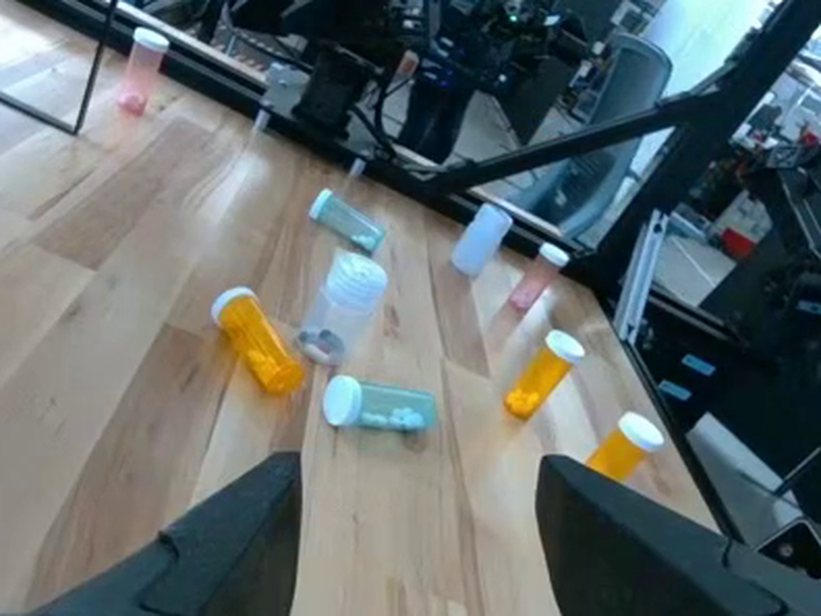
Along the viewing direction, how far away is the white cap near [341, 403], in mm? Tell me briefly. It's roughly 360 millimetres from the lens.
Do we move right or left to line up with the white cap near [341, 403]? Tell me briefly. For the white cap near [341, 403], it's left.
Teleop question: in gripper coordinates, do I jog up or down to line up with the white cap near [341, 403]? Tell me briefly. The gripper should go down.
